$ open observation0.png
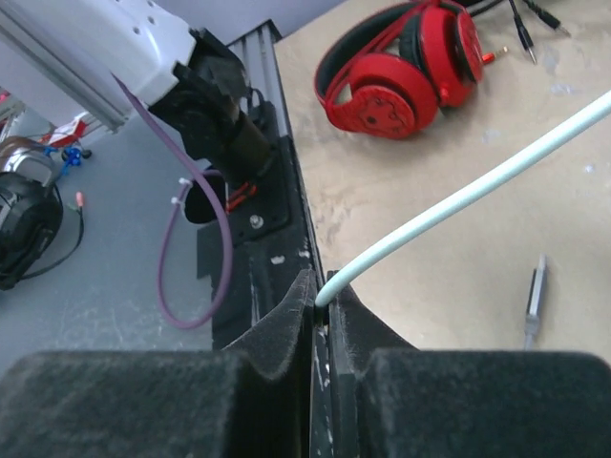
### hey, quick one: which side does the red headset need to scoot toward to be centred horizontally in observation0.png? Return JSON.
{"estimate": "left"}

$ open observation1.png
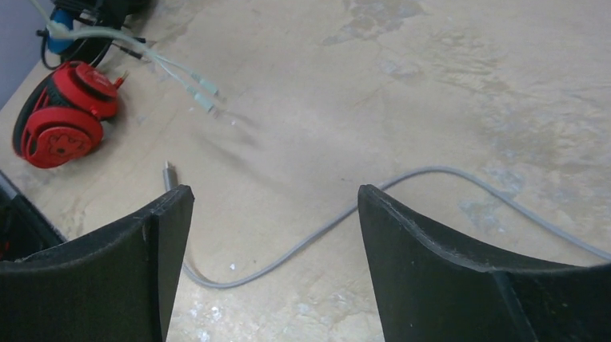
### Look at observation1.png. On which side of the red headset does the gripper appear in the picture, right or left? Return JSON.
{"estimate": "right"}

